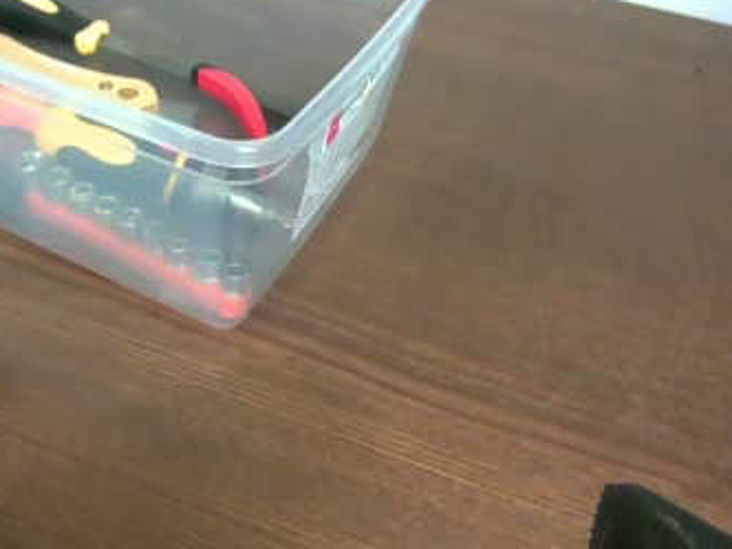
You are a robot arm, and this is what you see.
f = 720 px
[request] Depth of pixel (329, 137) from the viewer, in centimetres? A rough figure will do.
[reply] about 26cm
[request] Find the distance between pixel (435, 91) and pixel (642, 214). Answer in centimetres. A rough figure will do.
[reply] about 14cm
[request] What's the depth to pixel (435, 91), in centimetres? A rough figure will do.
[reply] about 44cm
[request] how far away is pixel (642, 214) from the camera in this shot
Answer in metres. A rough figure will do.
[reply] about 0.39m
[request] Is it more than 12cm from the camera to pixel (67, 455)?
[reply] yes
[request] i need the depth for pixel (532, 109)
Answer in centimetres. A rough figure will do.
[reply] about 44cm
